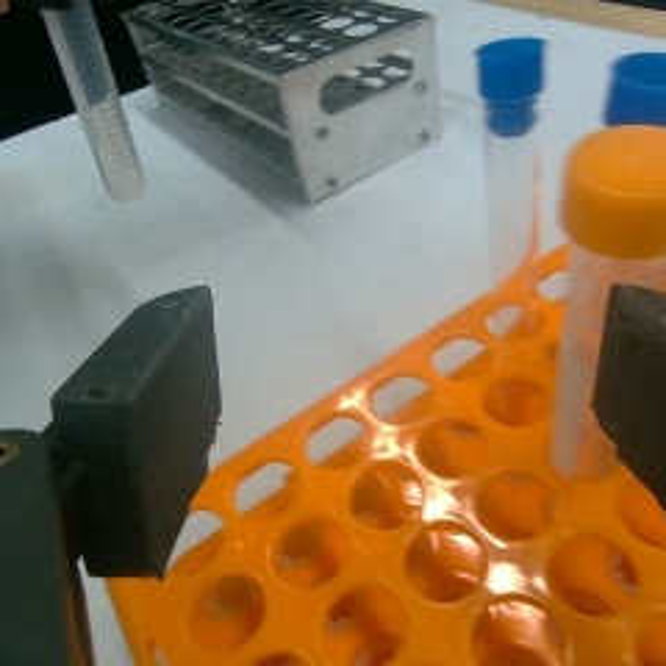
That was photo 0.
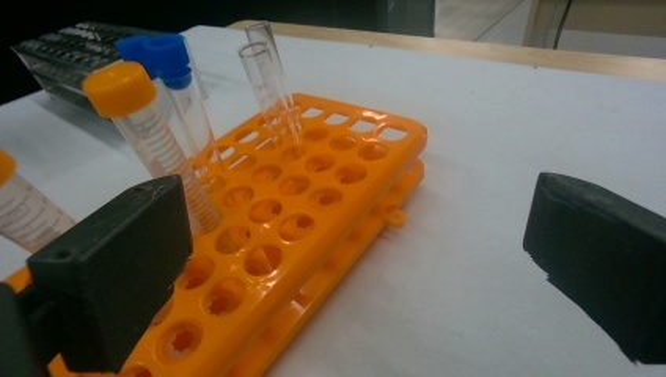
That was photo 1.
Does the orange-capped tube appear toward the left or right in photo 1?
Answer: left
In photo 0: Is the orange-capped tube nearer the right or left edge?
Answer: right
